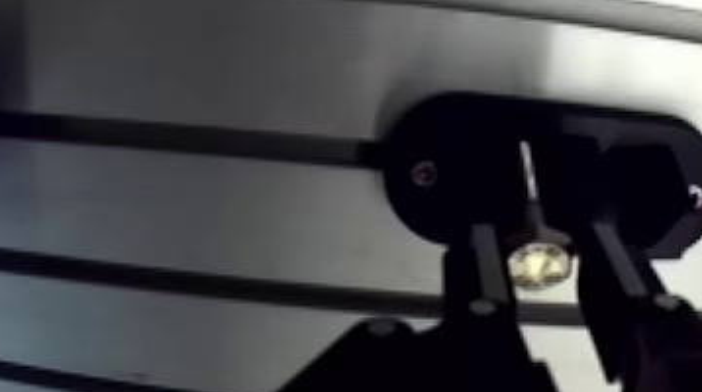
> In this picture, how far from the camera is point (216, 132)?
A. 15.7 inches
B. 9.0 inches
B. 9.0 inches
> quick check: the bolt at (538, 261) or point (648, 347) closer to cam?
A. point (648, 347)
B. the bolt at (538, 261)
A. point (648, 347)
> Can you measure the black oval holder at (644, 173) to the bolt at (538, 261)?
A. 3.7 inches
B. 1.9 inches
B. 1.9 inches
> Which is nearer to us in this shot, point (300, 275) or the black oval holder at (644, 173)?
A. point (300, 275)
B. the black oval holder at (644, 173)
B. the black oval holder at (644, 173)
